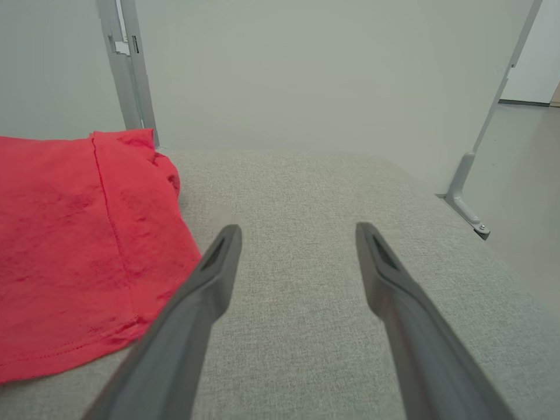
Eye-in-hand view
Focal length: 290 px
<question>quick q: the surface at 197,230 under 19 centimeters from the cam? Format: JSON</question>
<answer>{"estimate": false}</answer>
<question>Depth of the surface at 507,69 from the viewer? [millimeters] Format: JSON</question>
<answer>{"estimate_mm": 785}</answer>
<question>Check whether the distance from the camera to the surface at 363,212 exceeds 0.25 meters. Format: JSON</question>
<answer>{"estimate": true}</answer>
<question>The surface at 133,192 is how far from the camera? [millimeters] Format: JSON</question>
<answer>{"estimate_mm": 236}</answer>
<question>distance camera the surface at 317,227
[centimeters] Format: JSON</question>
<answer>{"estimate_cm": 30.7}</answer>
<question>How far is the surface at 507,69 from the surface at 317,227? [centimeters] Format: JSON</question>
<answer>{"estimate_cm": 88.3}</answer>
